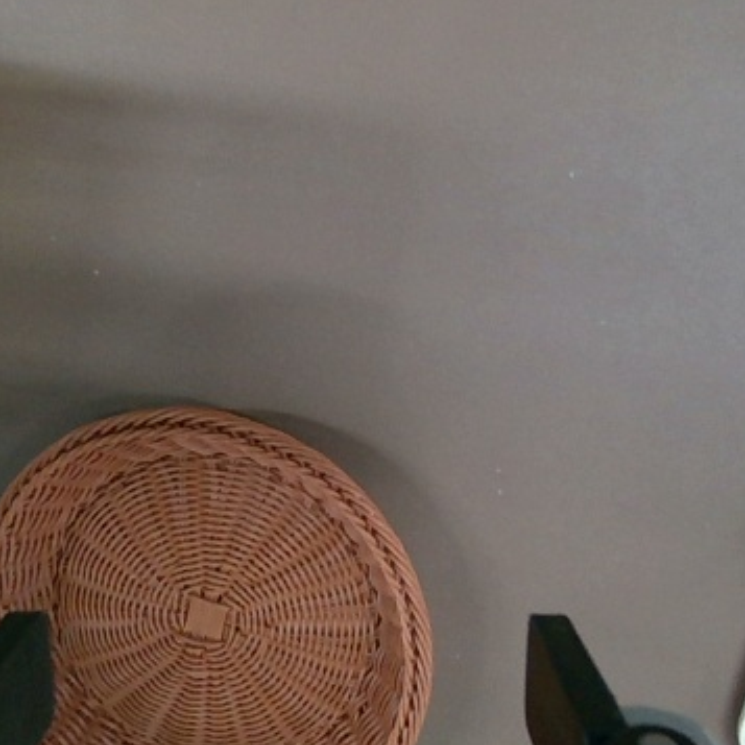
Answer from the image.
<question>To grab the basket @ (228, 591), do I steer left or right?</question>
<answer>Left.</answer>
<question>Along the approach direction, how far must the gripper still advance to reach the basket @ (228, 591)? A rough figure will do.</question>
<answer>34 centimetres.</answer>
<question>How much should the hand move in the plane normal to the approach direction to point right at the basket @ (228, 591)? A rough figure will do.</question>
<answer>Left by 7 centimetres; down by 15 centimetres.</answer>
